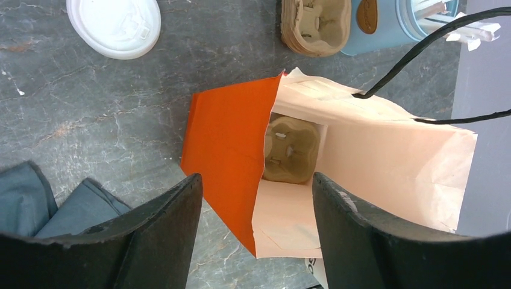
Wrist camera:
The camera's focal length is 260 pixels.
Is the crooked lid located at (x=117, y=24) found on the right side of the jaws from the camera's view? No.
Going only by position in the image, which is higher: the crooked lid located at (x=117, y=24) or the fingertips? The crooked lid located at (x=117, y=24).
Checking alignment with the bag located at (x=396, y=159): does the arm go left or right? Right.
